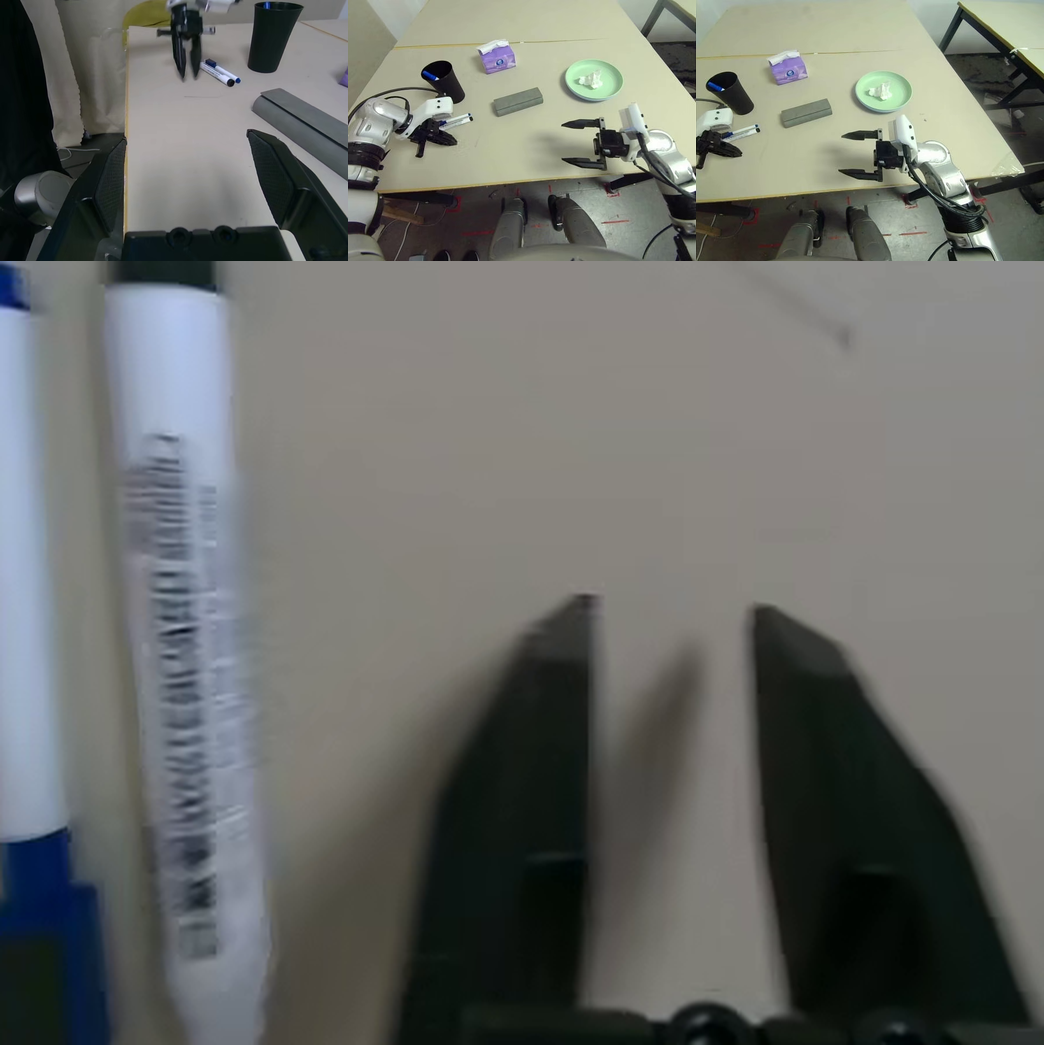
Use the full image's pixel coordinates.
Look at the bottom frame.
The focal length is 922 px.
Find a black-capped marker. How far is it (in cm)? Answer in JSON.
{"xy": [184, 655], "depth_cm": 12.4}
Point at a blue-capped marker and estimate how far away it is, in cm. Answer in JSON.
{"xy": [11, 697], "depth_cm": 12.1}
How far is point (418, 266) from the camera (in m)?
0.126
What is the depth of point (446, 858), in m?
0.081
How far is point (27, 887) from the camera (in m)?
0.126
